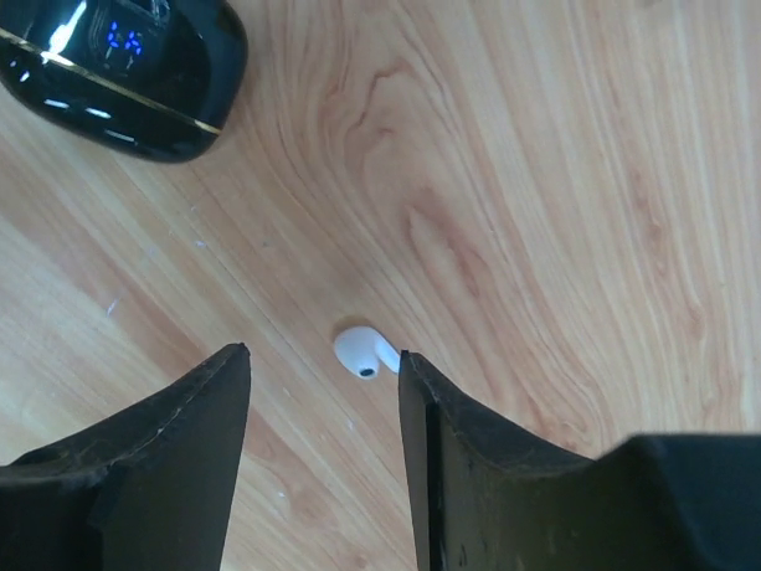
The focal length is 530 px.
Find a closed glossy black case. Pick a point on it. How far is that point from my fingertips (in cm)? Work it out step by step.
Where the fingertips would meet: at (320, 359), depth ≈ 14.9 cm
Closed glossy black case: at (117, 75), depth ≈ 11.7 cm
Forward = object depth - fingertip depth = 11.7 - 14.9 = -3.2 cm
Right of the fingertips ≈ -4.4 cm
Down from the fingertips ≈ -6.7 cm
Total distance = sqrt(forward^2 + right^2 + down^2) = sqrt((-3.2)^2 + (-4.4)^2 + (-6.7)^2) = 8.6 cm
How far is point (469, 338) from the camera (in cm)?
20.9
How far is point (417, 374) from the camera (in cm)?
11.6
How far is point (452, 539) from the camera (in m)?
0.08
